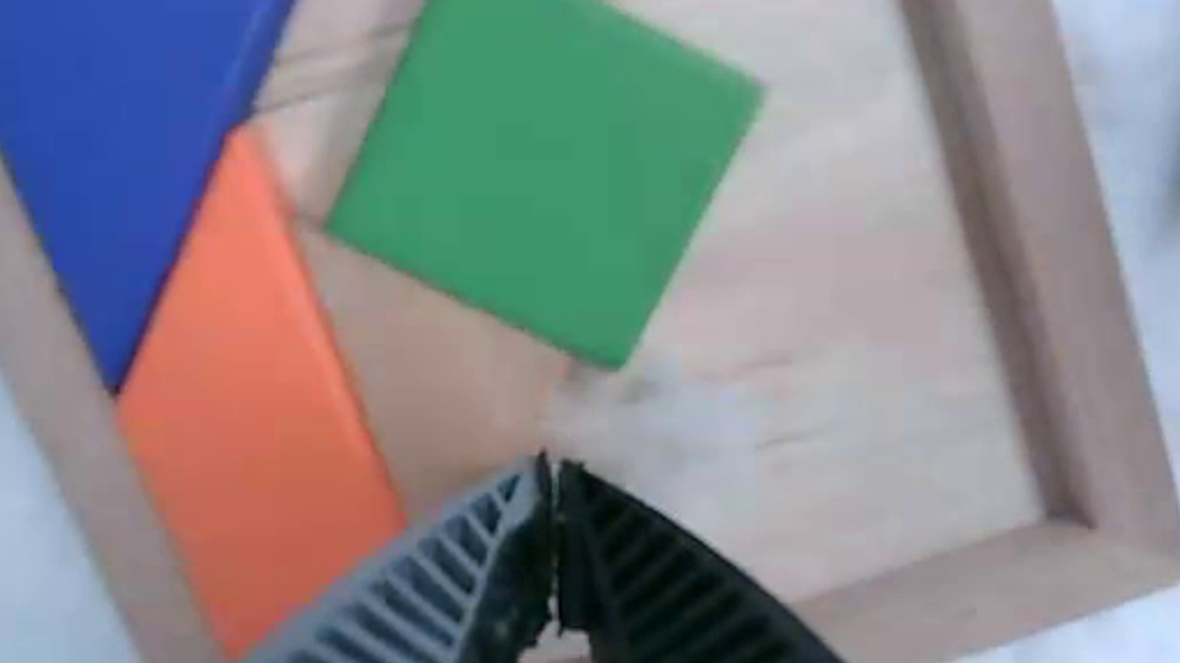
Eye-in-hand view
In the photo, the green square appears, relative to the tray near [980, 98], more to the left.
direction to move the green square to reach the big blue triangle, left or right: left
Toward the green square, the big blue triangle must move in the image in this vertical direction: down.
